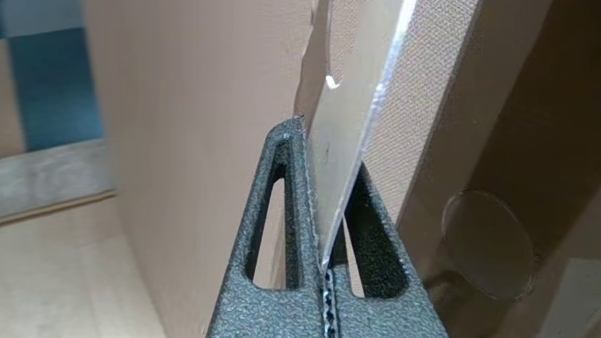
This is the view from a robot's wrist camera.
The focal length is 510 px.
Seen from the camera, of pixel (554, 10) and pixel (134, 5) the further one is pixel (134, 5).
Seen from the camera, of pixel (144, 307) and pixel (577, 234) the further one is pixel (144, 307).
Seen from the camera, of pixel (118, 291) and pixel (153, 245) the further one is pixel (118, 291).
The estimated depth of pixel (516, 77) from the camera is 14.0 centimetres.
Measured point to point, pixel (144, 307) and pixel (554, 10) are 113.9 centimetres apart.
